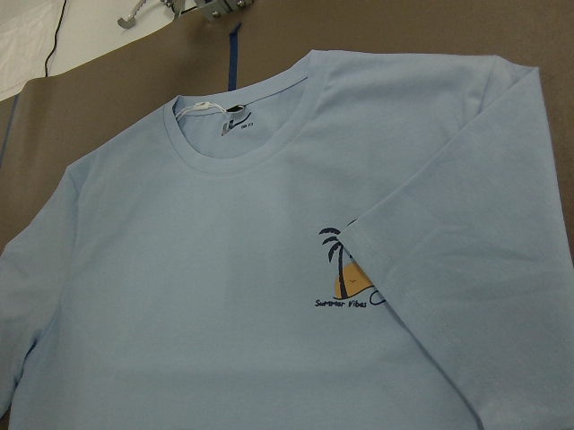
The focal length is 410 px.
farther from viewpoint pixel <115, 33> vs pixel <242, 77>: pixel <115, 33>
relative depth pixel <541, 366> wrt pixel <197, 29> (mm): -250
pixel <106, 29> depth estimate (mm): 786
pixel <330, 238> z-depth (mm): 333
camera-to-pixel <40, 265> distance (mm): 476
